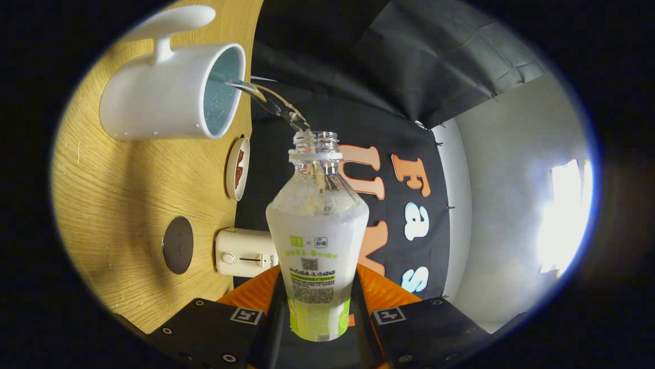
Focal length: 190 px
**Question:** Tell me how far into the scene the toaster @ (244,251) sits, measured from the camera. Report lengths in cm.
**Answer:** Its depth is about 28.6 centimetres.

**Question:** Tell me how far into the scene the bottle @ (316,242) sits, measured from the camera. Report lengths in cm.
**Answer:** Its depth is about 8.1 centimetres.

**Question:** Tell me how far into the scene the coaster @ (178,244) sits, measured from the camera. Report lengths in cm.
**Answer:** Its depth is about 13.8 centimetres.

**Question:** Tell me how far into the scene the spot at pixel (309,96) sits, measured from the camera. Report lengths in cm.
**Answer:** Its depth is about 97.6 centimetres.

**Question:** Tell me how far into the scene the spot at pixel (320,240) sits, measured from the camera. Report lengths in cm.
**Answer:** Its depth is about 8.1 centimetres.

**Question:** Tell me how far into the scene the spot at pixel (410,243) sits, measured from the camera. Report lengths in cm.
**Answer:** Its depth is about 86.2 centimetres.

